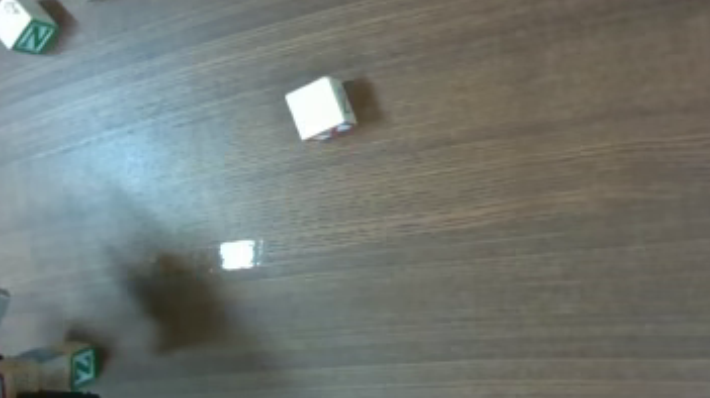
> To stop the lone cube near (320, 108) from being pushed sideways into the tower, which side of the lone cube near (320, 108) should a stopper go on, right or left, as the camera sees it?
Left
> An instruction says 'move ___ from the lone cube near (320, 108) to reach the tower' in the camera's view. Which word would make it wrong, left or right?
Right
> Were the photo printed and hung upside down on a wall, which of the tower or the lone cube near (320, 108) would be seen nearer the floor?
The lone cube
